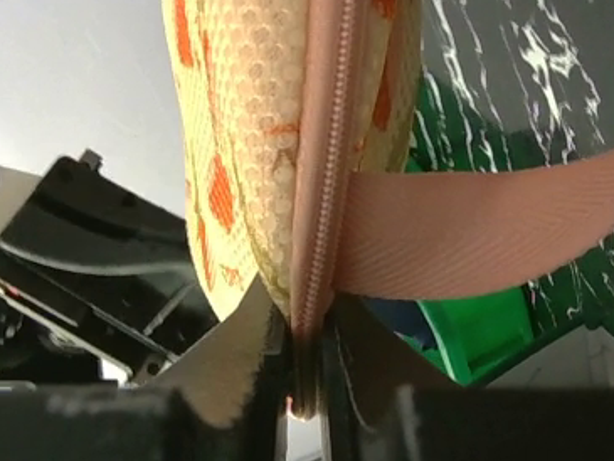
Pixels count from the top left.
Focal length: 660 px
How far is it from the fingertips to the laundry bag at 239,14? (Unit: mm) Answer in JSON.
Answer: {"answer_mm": 64}
